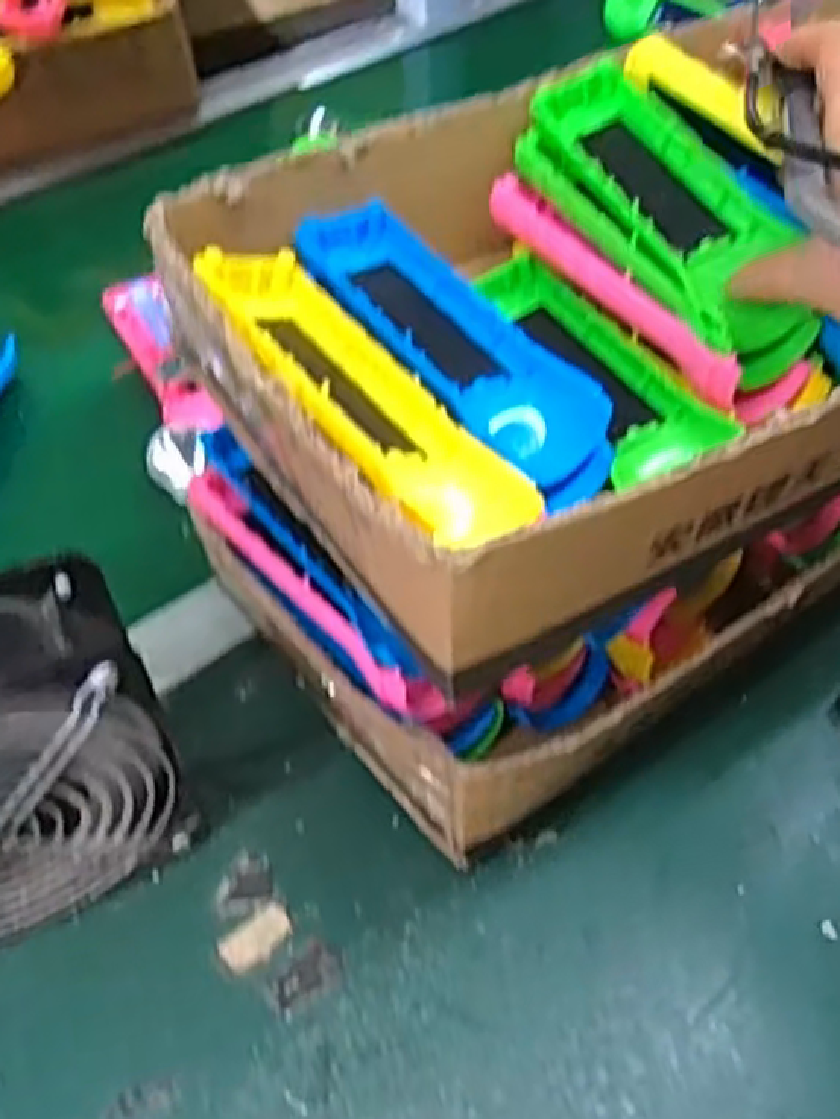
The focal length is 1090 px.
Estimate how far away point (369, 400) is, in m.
0.358
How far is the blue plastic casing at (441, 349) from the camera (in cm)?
42.6
